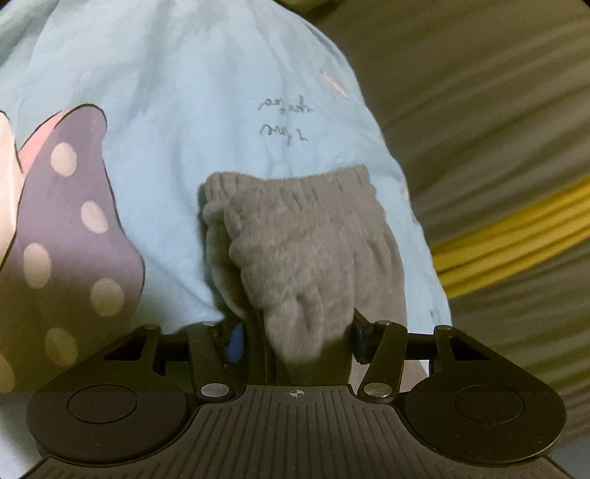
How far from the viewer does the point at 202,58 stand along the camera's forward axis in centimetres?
17.3

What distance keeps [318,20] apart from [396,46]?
0.471m

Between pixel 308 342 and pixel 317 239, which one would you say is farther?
pixel 317 239

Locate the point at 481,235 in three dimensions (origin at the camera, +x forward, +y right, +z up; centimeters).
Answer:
(96.5, 77.5, 1.8)

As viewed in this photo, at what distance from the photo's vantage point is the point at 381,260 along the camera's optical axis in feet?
0.591

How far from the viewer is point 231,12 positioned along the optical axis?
21.6 cm

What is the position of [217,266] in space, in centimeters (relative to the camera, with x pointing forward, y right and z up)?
(13.2, -4.0, -1.3)

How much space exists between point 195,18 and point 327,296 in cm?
26.0

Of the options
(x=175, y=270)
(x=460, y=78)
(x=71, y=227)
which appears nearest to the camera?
(x=71, y=227)

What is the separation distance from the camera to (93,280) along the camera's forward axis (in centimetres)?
8.9

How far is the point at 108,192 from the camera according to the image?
10.4 centimetres

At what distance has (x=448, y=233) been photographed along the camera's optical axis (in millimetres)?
1051

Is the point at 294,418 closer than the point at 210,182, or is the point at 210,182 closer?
the point at 294,418

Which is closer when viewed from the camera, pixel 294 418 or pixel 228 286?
pixel 294 418

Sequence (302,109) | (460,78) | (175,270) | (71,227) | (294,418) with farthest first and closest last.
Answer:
(460,78) > (302,109) > (175,270) > (71,227) > (294,418)

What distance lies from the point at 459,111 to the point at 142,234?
1203 mm

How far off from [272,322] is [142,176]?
96mm

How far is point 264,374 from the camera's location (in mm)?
114

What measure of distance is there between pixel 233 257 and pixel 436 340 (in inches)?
3.53

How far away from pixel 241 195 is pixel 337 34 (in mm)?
1406

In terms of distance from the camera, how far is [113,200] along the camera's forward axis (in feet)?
0.344

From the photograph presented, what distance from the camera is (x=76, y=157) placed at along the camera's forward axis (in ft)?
0.301

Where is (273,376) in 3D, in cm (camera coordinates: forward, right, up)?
(11.1, -1.1, -6.1)
